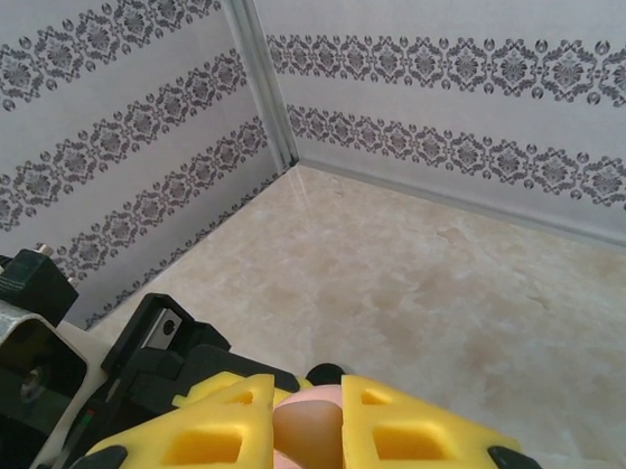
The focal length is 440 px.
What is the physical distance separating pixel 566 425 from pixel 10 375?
0.456m

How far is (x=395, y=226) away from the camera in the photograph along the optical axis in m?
0.671

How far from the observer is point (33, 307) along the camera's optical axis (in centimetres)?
11.5

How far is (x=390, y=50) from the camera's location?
62.6 centimetres

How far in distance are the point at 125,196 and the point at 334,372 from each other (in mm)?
454

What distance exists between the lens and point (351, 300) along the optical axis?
0.583 m

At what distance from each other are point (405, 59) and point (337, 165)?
277mm

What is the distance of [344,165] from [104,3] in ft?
1.535

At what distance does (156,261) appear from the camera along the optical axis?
0.792 meters

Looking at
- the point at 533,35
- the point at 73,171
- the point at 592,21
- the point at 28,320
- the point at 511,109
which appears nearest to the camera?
the point at 28,320

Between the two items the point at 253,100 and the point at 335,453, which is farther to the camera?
the point at 253,100

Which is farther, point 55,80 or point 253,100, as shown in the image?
point 253,100

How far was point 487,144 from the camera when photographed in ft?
2.011

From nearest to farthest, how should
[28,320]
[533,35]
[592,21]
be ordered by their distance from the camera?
[28,320], [592,21], [533,35]

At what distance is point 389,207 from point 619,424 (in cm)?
40.9

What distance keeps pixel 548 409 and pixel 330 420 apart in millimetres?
423

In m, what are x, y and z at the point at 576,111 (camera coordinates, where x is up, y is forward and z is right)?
(0.142, 0.508, 0.304)

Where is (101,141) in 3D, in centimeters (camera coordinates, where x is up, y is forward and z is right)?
(14.1, 65.8, -32.0)

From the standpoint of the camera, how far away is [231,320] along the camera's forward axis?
0.607 m

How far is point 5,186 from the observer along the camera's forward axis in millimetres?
582

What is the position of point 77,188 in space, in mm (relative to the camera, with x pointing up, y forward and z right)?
(69, 654, -354)

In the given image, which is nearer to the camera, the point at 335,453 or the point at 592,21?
the point at 335,453

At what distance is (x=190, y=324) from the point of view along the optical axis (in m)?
0.184
